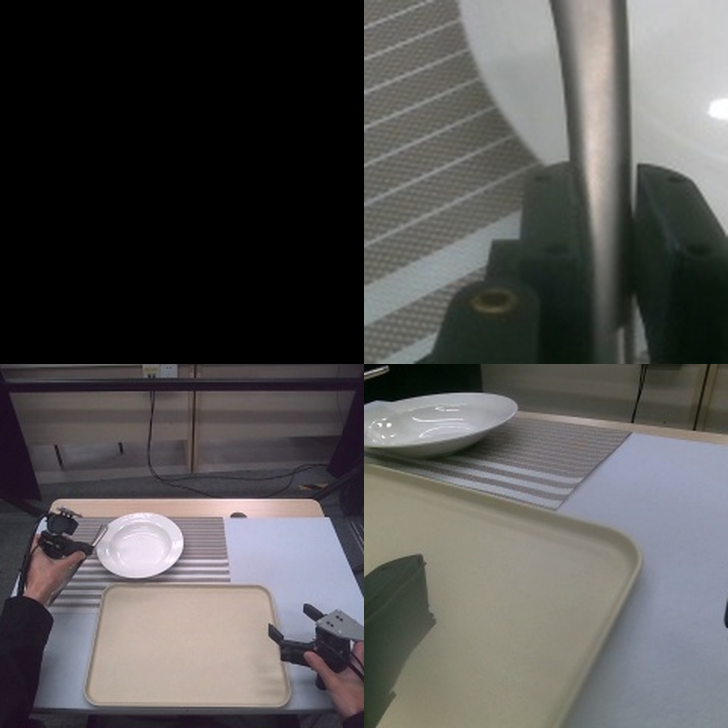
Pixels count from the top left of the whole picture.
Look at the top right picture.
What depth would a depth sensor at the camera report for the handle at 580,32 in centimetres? 10.0 cm
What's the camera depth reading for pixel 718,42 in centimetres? 20.2 cm
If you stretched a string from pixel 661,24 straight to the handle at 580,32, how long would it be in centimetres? 11.2 cm
